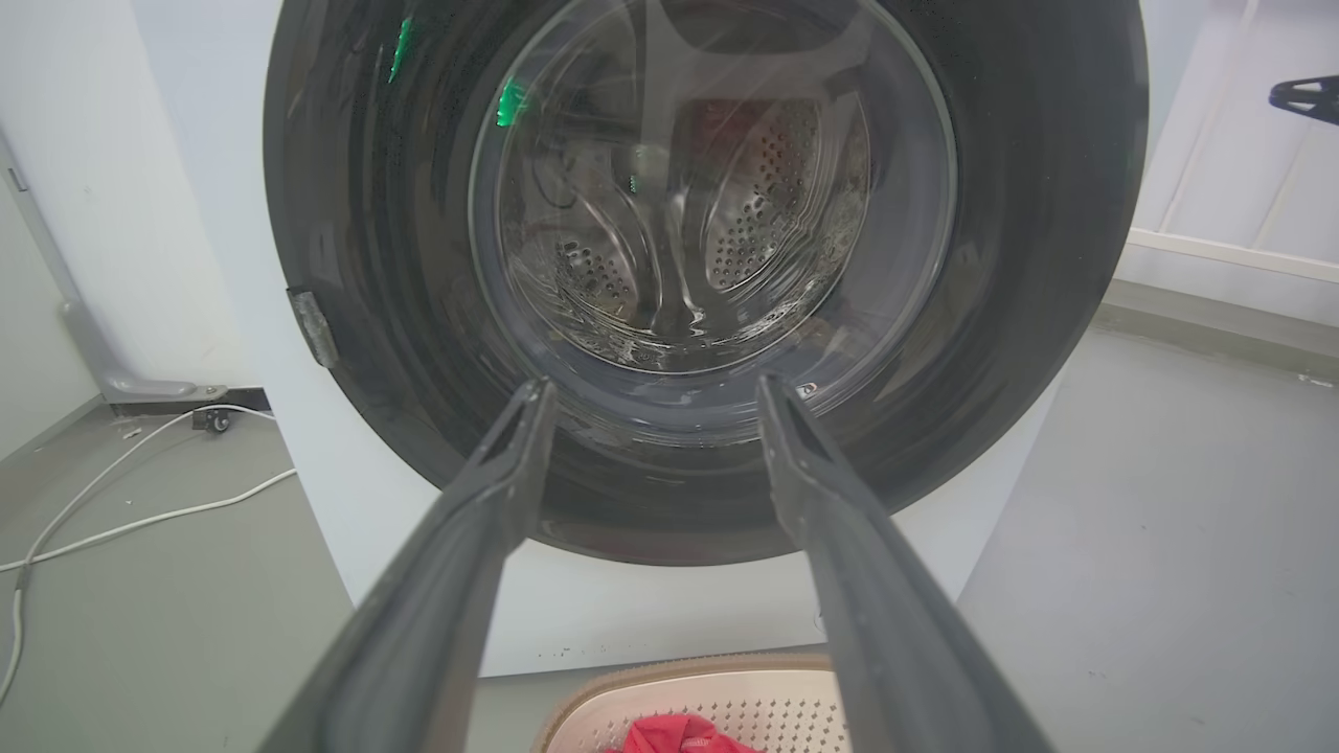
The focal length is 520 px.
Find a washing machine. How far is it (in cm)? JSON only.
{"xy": [434, 184], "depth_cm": 28.8}
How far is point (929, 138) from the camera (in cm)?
31.0
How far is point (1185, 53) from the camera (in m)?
0.299
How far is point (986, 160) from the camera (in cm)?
29.5
